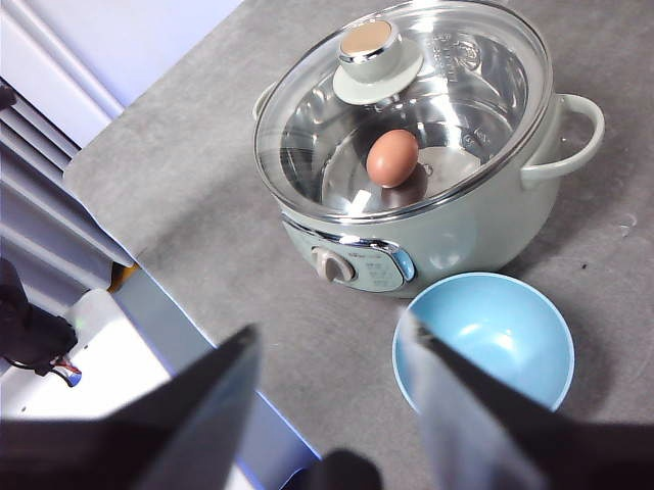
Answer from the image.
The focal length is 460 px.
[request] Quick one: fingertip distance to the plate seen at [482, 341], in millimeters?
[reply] I estimate 267 mm.
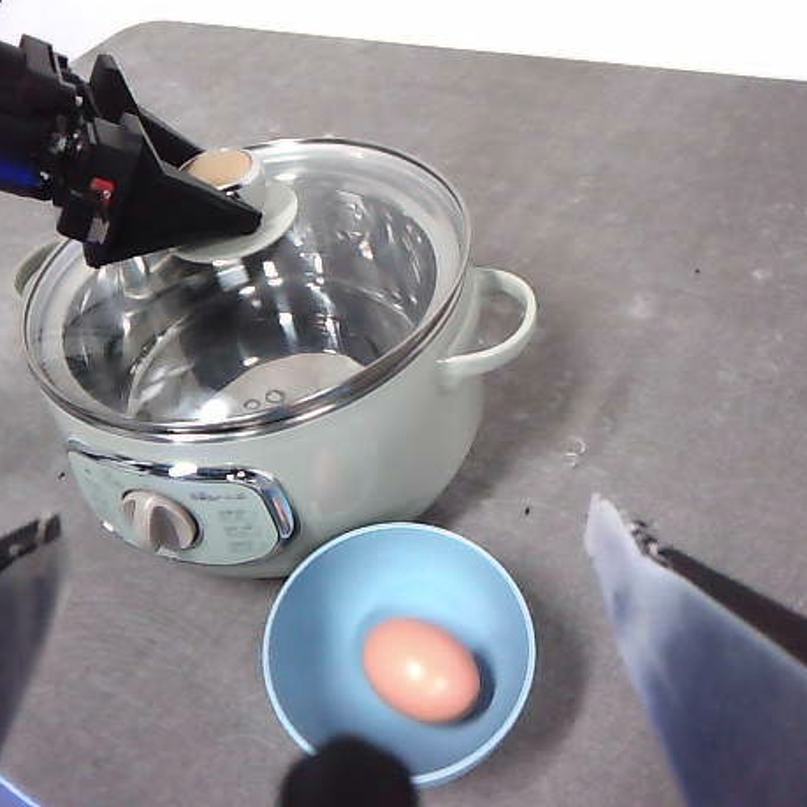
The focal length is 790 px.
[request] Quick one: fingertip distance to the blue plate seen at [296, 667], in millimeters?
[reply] I estimate 262 mm.
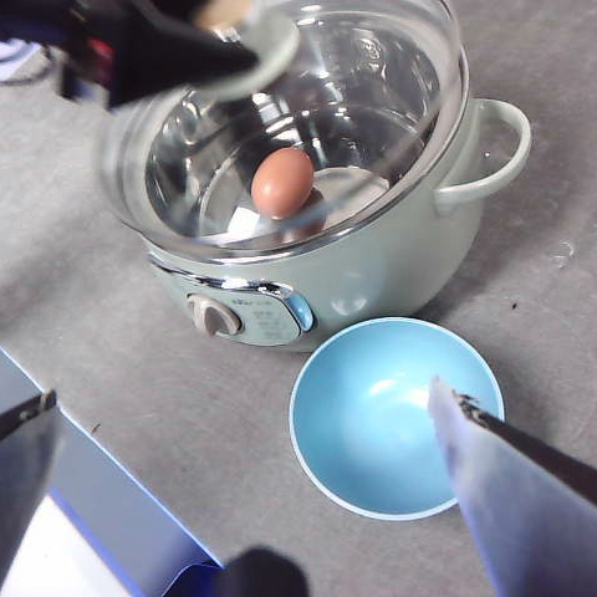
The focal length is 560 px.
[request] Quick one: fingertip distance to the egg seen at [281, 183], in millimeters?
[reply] I estimate 289 mm.
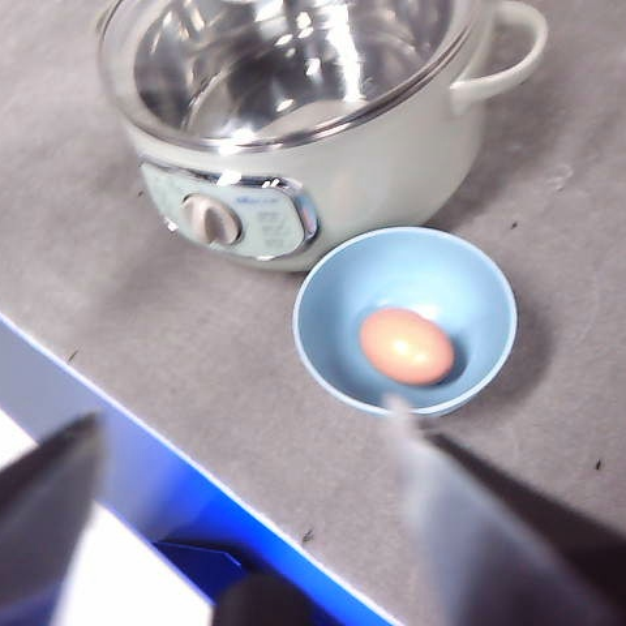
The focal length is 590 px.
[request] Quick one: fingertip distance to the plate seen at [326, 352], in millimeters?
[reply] I estimate 232 mm.
